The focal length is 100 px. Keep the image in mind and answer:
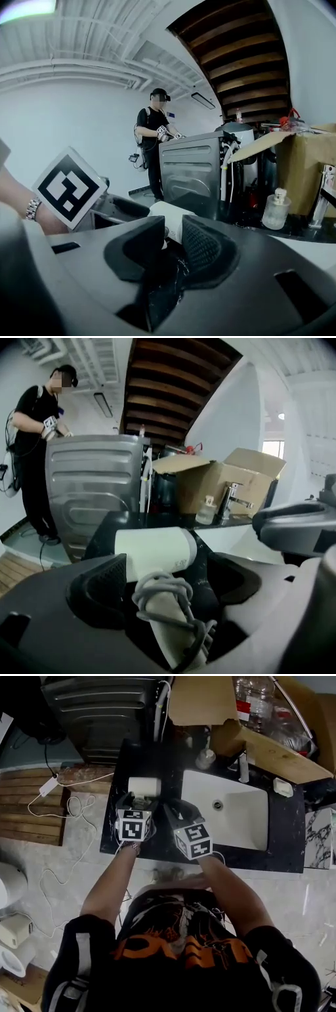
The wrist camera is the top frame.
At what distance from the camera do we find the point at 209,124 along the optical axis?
344.3cm

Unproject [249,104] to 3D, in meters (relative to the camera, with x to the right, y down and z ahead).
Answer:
(1.472, -1.186, 1.290)

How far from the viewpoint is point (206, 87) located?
2156mm

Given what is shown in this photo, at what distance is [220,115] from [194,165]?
466.2 cm

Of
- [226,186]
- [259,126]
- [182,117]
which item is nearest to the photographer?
[226,186]

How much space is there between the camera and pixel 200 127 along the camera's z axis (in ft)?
10.29

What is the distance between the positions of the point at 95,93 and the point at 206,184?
7.392ft

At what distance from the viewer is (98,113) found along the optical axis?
1440 millimetres

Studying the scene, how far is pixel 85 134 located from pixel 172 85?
218.8 centimetres

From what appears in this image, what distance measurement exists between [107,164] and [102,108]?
101.9 centimetres

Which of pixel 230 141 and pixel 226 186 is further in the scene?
pixel 230 141

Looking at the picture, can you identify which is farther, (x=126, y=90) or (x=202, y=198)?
(x=126, y=90)

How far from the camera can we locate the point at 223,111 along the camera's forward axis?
5.332 ft

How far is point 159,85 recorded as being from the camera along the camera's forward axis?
2.02 metres

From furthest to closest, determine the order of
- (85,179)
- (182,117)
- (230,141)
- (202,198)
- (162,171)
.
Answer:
(182,117), (162,171), (230,141), (202,198), (85,179)

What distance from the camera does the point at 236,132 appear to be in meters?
0.93

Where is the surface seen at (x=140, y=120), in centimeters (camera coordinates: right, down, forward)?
(-33.0, -56.3, 110.1)

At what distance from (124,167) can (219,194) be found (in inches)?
69.33

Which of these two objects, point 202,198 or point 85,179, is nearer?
point 85,179

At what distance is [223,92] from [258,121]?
90.3 cm

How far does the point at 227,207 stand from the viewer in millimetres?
297

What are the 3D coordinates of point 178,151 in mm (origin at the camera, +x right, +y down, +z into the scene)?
(72, -112, 653)

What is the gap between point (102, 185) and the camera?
9.8 cm
